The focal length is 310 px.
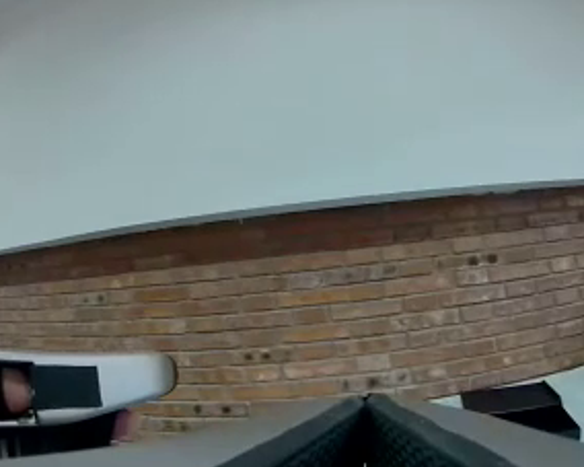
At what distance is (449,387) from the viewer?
0.846 metres

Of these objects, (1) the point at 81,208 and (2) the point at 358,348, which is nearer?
(2) the point at 358,348

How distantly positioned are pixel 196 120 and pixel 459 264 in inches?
39.40

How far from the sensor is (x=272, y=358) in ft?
3.237

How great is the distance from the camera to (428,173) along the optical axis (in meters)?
0.848

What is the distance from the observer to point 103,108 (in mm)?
1145

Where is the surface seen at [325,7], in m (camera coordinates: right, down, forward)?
(0.088, -0.850, 1.028)

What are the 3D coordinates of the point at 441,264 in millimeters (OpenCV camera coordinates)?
(477, 100, 920)

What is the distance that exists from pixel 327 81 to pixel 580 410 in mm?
1227

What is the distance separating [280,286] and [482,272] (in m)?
0.672

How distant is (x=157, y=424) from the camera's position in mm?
1034

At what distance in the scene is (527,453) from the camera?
50 millimetres

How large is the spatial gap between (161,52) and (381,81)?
857mm

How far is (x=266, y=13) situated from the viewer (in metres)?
1.072

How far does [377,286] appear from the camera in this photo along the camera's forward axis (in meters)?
0.954

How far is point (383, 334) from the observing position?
0.925m

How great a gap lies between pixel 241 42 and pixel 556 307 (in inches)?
58.20

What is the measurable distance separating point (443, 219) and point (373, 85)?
50.1cm

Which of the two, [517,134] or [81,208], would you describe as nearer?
[517,134]

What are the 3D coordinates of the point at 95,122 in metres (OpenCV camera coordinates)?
(-0.776, -0.423, 1.141)

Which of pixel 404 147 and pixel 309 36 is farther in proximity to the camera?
pixel 309 36
